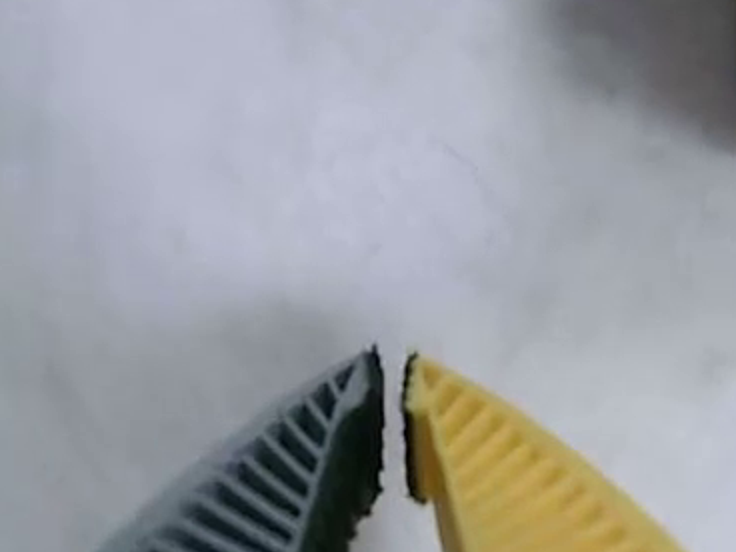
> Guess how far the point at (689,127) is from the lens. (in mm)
157 mm
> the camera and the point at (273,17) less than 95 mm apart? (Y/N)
N
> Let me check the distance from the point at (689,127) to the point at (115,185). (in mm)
105 mm
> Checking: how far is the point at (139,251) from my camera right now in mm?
168 mm
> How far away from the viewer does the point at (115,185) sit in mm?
170 mm
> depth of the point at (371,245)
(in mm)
163 mm
